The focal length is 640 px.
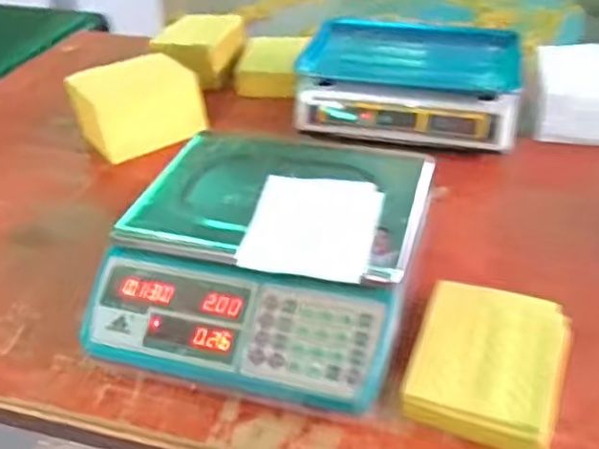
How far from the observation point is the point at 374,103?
3.031 ft

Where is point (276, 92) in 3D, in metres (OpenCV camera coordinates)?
(-0.039, -0.226, 1.091)

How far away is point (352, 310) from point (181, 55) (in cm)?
70.1

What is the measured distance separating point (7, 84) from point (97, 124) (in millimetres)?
382

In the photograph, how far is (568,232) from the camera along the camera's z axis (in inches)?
30.82

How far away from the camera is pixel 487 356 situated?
22.86 inches

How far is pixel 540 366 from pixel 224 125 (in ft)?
2.164

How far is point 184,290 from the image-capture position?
61.5 cm

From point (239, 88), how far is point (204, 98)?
0.090 m

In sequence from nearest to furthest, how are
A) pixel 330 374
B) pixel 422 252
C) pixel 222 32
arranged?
pixel 330 374 → pixel 422 252 → pixel 222 32

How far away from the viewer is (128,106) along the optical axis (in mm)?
924

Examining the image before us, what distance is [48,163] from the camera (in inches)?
38.91

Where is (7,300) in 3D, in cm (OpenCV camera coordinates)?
(-32.2, 8.4, 71.1)

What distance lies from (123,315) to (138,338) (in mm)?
26

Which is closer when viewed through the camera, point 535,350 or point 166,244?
point 535,350

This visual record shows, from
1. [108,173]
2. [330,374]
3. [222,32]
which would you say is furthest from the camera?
[222,32]

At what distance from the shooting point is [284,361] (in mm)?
567

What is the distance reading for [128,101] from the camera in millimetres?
924

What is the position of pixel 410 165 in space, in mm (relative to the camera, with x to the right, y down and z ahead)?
(125, -66, 716)

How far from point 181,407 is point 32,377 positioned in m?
0.162

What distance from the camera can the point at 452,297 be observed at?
0.635 metres

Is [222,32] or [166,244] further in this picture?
[222,32]
